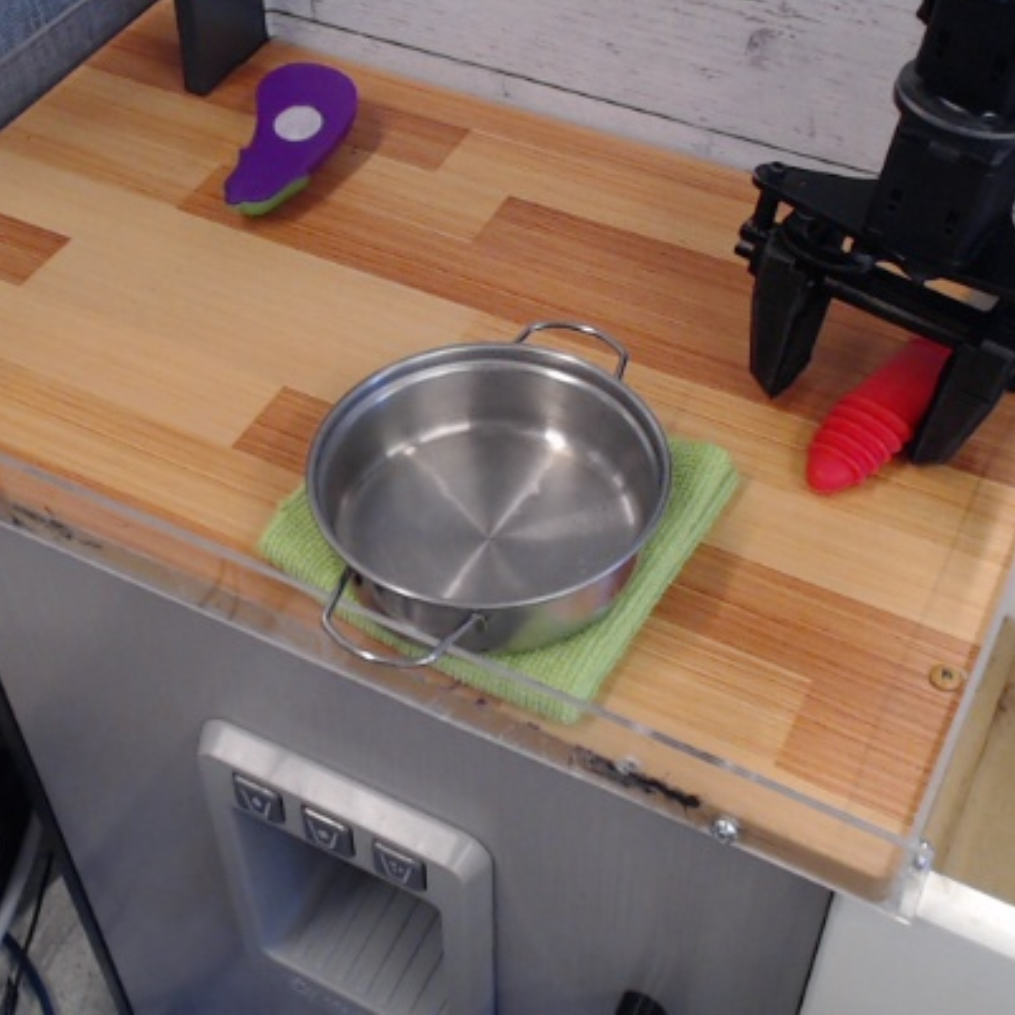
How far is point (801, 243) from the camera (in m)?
0.448
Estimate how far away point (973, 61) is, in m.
0.384
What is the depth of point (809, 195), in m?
0.441
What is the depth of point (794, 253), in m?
0.445
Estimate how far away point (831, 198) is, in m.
0.441
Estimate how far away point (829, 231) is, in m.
0.458
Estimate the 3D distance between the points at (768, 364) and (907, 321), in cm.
4.6
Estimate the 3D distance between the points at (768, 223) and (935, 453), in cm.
8.3
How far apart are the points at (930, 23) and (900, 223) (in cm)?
5.6
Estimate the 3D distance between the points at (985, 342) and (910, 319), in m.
0.026
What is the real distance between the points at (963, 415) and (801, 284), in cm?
5.9
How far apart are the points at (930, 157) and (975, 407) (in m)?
0.075
